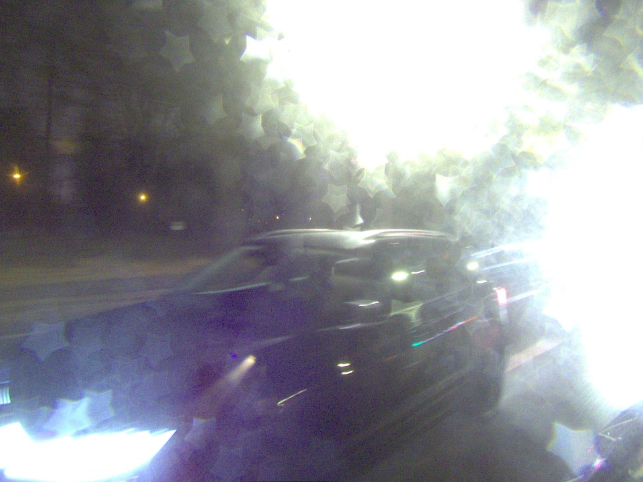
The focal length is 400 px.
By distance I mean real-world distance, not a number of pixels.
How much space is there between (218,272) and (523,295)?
9676 mm

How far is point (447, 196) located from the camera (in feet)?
72.1

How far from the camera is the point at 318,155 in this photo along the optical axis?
30503mm

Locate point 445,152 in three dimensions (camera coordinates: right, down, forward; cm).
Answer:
(469, -329, 1566)

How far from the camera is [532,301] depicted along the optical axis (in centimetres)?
954

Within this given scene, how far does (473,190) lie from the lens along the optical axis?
20927mm

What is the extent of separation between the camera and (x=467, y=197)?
21.0m

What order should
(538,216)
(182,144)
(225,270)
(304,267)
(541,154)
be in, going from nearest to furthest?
1. (225,270)
2. (304,267)
3. (182,144)
4. (541,154)
5. (538,216)

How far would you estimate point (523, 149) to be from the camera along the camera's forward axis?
2635 centimetres

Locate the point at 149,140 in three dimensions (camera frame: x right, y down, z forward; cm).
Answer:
(-429, -240, 962)

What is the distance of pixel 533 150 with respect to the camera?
2609cm

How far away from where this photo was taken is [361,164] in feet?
115

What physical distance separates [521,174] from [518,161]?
83cm

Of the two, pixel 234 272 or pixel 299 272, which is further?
pixel 299 272

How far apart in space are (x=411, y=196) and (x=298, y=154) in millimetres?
9977

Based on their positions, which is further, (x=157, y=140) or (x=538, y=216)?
(x=538, y=216)

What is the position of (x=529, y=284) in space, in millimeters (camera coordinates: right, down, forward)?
(6341, 1278, 12806)

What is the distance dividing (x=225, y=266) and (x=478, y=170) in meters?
19.9

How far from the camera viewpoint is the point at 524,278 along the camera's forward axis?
1447 cm

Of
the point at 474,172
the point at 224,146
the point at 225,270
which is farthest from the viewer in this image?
the point at 474,172

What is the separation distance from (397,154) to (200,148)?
32.0 feet

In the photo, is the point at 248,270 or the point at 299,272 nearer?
the point at 248,270

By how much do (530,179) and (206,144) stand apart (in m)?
23.9
